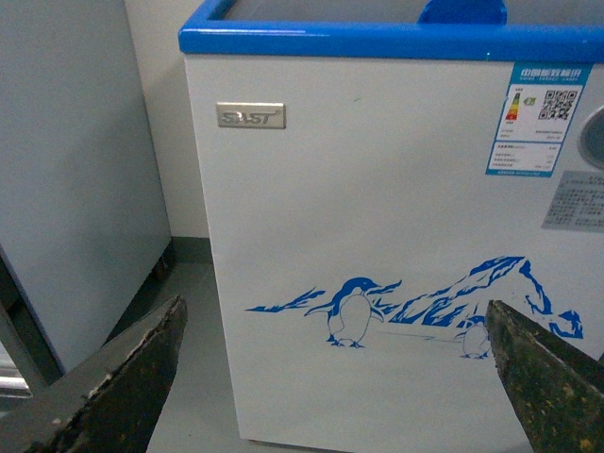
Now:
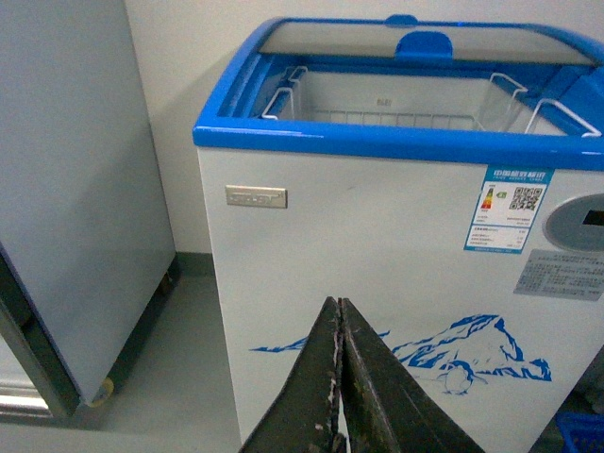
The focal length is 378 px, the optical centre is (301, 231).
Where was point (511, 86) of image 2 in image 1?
hidden
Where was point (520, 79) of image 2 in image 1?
hidden
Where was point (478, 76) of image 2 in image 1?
hidden
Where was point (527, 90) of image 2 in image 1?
hidden
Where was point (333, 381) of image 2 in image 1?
on the gripper
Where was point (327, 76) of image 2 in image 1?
hidden
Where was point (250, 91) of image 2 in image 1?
hidden
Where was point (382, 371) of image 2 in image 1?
on the gripper
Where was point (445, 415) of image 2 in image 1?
on the gripper
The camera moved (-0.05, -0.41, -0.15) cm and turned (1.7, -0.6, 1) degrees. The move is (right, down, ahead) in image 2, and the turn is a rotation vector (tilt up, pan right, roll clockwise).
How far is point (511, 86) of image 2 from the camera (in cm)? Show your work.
In image 1: hidden, so can't triangulate
Depth ≈ 68.9 cm
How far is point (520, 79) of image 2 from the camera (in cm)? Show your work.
In image 1: hidden, so can't triangulate
Depth ≈ 68.2 cm
